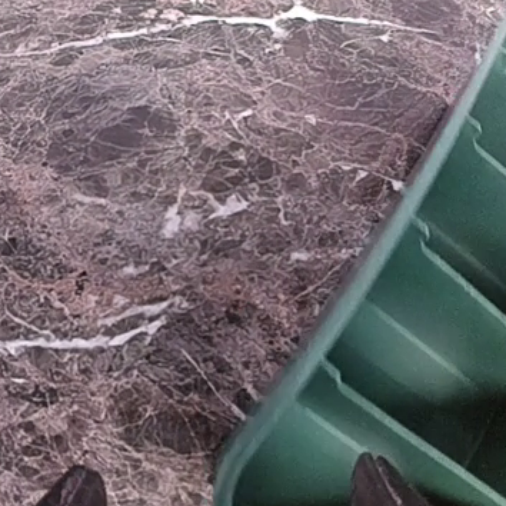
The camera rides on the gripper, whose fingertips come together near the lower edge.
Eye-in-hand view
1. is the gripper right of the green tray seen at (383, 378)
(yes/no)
No.
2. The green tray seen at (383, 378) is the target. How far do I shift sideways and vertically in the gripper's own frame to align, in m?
0.071 m to the right, then 0.060 m down.
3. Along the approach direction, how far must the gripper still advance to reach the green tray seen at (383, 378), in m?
0.097 m.
